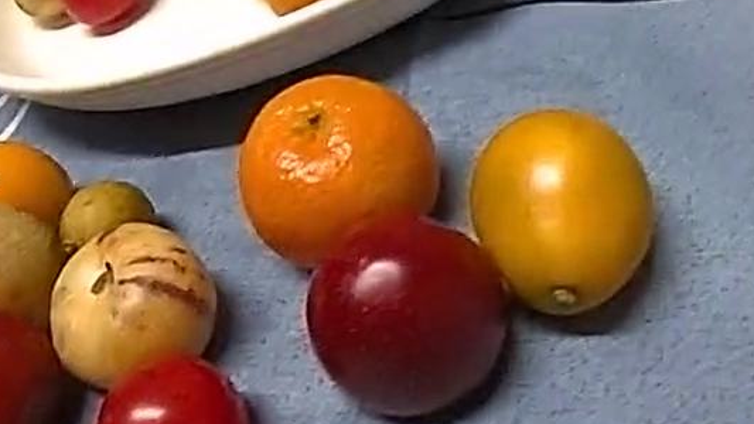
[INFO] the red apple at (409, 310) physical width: 3.7 cm
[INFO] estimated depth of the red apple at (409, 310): 15.2 cm
